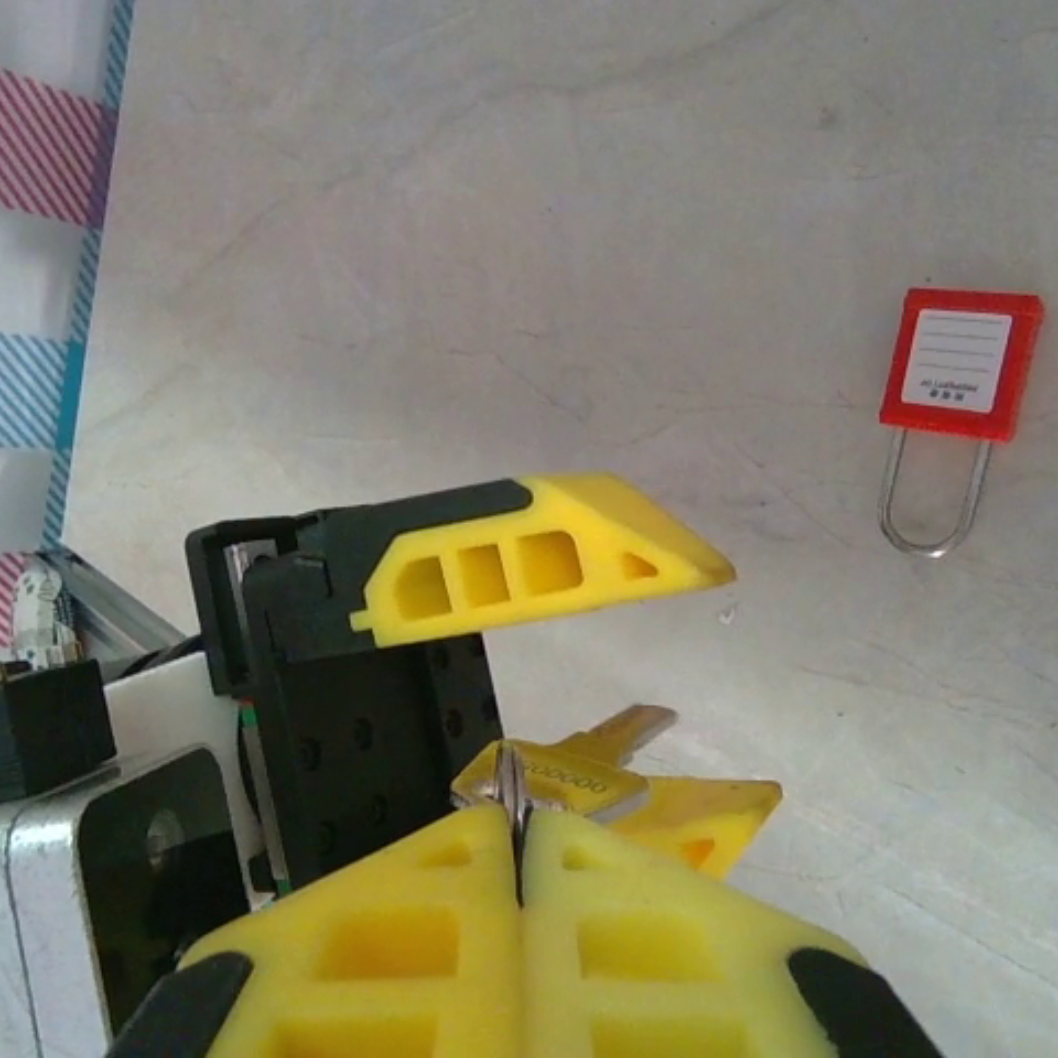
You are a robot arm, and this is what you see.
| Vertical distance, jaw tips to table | 25.3 cm |
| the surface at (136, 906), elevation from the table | 26.6 cm |
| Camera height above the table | 32.7 cm |
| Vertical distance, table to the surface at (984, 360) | 2.0 cm |
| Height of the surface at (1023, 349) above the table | 1.9 cm |
